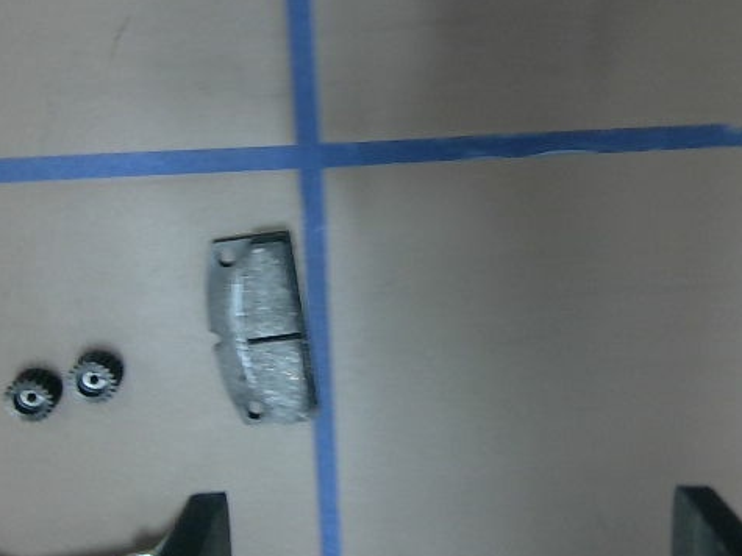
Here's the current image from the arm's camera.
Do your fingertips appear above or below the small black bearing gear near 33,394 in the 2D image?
below
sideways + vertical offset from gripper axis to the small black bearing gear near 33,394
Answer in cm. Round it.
17 cm left, 3 cm down
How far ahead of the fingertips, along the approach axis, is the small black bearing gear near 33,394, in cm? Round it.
16 cm
